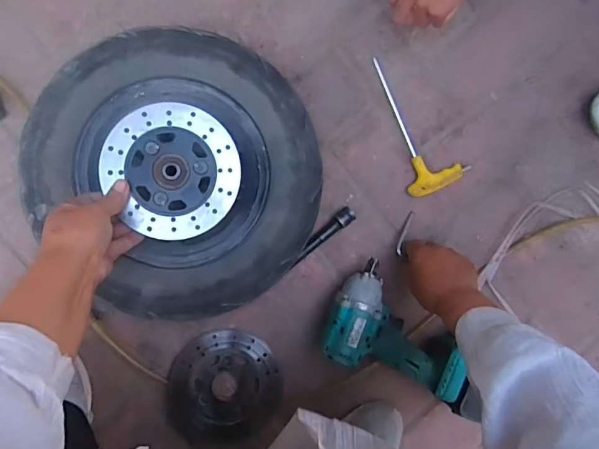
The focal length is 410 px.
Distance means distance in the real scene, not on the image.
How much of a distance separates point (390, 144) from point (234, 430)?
46.4 centimetres

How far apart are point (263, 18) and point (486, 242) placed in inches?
18.10

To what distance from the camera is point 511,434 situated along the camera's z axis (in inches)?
12.78

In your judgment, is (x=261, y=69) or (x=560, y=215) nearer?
(x=261, y=69)

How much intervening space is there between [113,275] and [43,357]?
0.607ft

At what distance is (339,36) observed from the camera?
0.577 m

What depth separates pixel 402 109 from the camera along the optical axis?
0.598m

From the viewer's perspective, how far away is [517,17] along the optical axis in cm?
61.7

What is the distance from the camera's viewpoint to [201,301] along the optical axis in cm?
48.1

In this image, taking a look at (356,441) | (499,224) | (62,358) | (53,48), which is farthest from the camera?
(499,224)

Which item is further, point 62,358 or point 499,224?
point 499,224

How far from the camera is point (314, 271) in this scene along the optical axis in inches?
22.97

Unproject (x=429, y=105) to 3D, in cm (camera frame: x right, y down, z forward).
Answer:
(19.2, -17.5, 60.6)

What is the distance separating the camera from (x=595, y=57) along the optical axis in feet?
2.076

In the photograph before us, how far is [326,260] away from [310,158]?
0.159m

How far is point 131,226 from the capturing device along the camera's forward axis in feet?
1.503

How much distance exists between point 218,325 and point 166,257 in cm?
13.9

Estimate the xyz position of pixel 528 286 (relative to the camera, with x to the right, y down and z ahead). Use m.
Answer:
(0.354, 0.096, 0.634)

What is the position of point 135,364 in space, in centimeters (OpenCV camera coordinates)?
(-22.3, 19.0, 55.6)

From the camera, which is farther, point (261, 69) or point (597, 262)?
point (597, 262)

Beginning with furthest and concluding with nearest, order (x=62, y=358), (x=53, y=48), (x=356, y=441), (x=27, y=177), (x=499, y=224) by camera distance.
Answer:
(x=499, y=224)
(x=53, y=48)
(x=27, y=177)
(x=356, y=441)
(x=62, y=358)

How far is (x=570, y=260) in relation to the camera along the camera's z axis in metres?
0.639

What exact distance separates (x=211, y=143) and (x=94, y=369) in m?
0.349
